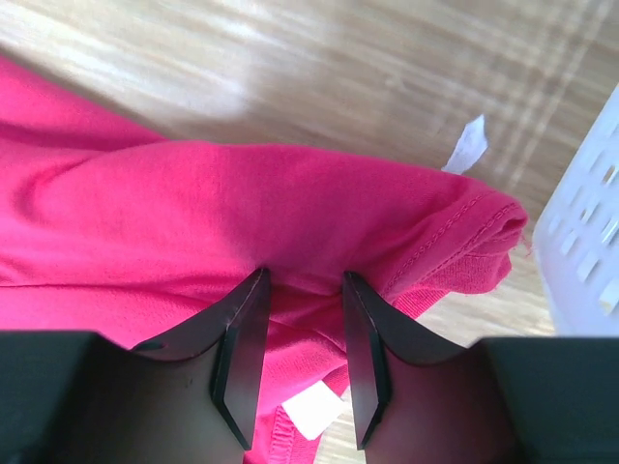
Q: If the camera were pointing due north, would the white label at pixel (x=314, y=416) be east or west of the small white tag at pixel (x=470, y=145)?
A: west
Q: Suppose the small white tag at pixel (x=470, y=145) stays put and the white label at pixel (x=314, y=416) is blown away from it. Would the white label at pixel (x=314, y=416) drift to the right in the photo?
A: no
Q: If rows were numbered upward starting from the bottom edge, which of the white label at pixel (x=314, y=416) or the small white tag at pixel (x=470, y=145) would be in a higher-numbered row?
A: the small white tag
